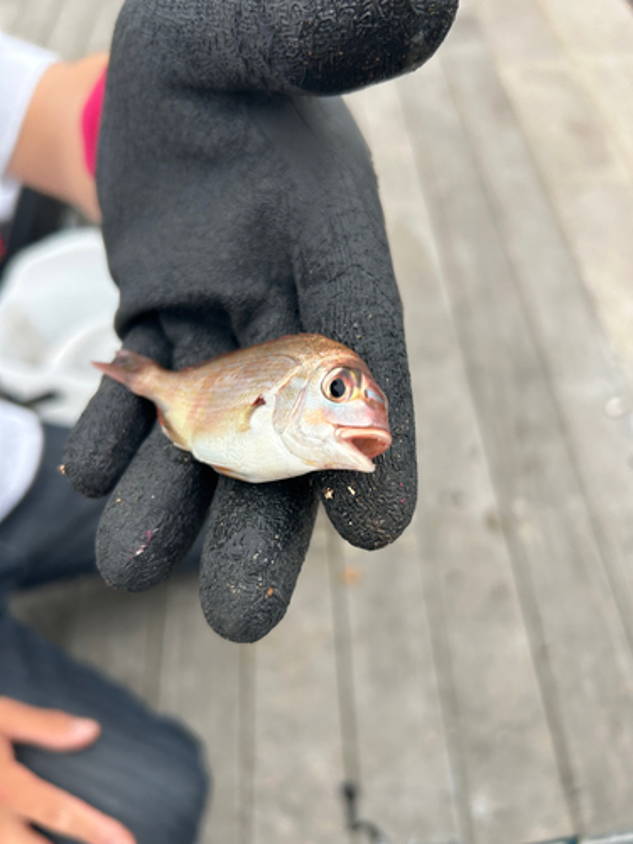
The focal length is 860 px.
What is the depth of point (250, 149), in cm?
27.7
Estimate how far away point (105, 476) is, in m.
0.264
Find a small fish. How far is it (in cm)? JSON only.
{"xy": [267, 409], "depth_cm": 23.7}
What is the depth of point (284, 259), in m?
0.276
